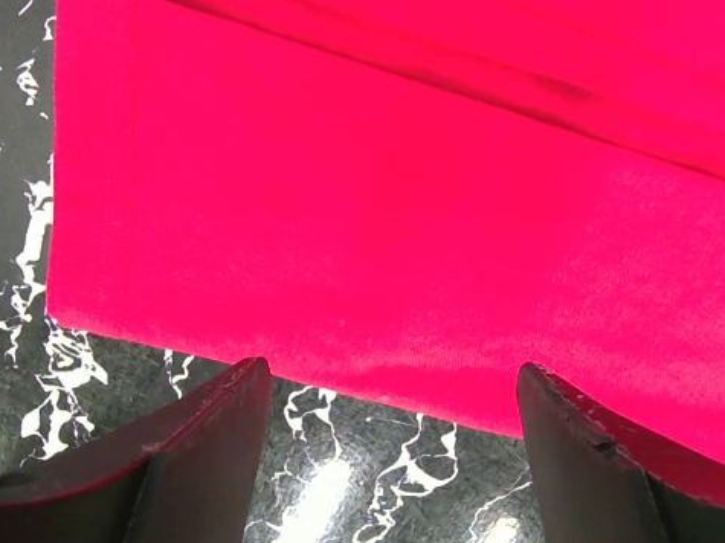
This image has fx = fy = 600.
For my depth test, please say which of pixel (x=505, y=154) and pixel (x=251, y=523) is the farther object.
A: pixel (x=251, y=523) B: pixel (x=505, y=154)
A
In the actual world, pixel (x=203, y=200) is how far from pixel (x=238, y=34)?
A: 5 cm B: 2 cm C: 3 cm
A
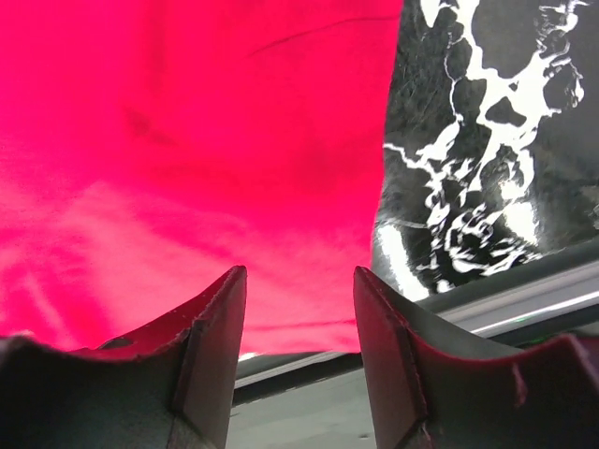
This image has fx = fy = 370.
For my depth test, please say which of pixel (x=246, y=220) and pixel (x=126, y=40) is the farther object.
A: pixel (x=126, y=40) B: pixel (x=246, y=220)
B
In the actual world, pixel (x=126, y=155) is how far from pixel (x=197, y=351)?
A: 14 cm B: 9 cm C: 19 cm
B
